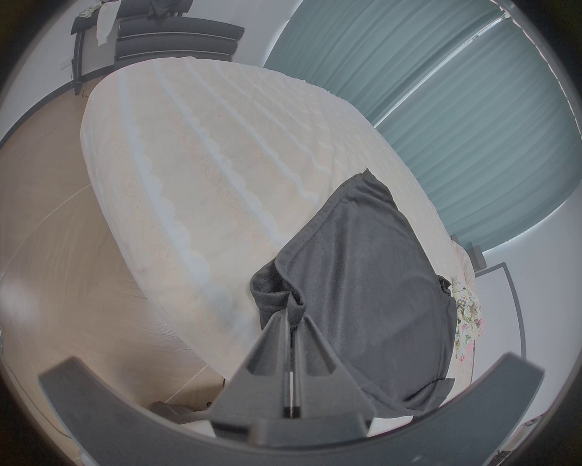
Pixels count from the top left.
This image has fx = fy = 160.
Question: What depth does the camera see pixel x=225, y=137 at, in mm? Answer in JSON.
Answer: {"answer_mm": 176}

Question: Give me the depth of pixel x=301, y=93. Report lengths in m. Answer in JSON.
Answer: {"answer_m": 0.445}

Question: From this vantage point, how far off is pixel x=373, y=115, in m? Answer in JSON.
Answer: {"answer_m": 1.176}

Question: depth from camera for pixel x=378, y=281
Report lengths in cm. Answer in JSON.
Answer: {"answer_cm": 20.1}

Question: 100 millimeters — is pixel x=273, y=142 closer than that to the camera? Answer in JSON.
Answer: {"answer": false}

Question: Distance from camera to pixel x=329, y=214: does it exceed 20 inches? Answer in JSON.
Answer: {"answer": false}

